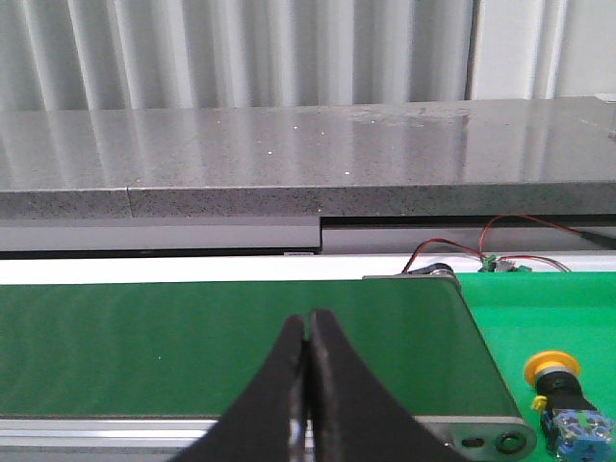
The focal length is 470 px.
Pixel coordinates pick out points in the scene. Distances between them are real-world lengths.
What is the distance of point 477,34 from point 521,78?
140 millimetres

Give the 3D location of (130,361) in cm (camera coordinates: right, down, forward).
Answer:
(-11.4, 9.2, 31.1)

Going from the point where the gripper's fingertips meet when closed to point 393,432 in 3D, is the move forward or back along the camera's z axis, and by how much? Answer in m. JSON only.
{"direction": "back", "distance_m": 0.051}

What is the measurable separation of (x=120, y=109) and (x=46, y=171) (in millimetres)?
481

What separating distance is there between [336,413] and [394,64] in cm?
104.8

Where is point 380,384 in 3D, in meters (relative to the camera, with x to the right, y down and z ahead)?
(0.013, 0.027, 0.079)

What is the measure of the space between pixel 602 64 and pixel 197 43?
2.877ft

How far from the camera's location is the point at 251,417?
0.071 metres

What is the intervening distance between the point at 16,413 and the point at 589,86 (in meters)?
1.191

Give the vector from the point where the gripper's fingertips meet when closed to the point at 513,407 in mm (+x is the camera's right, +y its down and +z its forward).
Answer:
(113, 72, 148)

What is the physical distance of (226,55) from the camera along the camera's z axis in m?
1.029

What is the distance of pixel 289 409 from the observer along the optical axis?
7.3 centimetres

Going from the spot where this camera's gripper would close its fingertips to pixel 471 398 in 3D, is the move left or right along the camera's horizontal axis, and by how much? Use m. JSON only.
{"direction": "right", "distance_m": 0.091}

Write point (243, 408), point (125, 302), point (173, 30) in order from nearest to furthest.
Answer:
point (243, 408) → point (125, 302) → point (173, 30)

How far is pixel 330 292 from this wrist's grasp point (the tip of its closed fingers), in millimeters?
266

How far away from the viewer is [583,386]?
37.2cm

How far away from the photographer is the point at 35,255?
62.3cm

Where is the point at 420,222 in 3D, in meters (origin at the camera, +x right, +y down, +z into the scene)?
(0.142, 0.004, 0.583)

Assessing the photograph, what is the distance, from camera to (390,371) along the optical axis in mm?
294

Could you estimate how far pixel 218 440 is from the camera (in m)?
0.065

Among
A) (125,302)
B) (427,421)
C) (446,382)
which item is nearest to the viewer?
(427,421)

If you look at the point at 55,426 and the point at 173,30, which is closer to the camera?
the point at 55,426

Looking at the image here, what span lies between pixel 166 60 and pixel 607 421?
3.265 ft

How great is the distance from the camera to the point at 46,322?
35.5cm

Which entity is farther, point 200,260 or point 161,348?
point 200,260

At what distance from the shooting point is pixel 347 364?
0.086 m

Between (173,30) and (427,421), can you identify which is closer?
(427,421)
